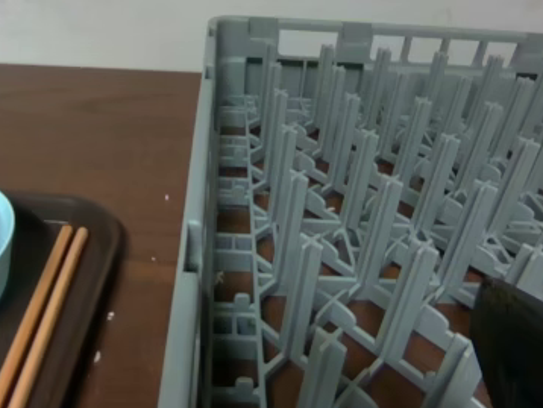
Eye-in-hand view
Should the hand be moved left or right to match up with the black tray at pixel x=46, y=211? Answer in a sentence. From the hand's current position, the black tray at pixel x=46, y=211 is to the left.
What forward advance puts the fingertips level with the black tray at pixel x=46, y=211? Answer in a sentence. The forward distance from the fingertips along the gripper's pointing direction to the black tray at pixel x=46, y=211 is 9 inches.
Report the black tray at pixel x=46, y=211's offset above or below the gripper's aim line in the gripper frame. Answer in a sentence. In the end effector's frame, the vertical correction needed to align with the black tray at pixel x=46, y=211 is 5 inches down.
